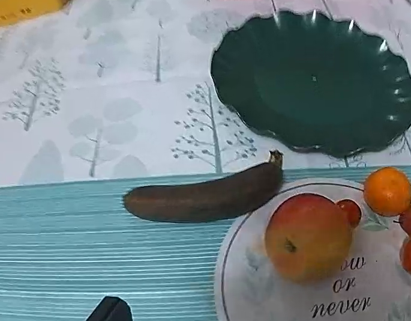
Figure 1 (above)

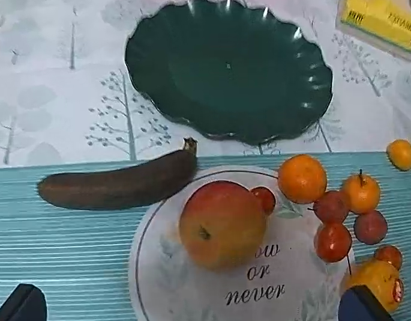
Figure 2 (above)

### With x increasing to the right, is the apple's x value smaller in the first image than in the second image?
no

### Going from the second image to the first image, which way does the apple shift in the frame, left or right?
right

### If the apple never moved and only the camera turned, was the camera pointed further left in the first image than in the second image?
yes

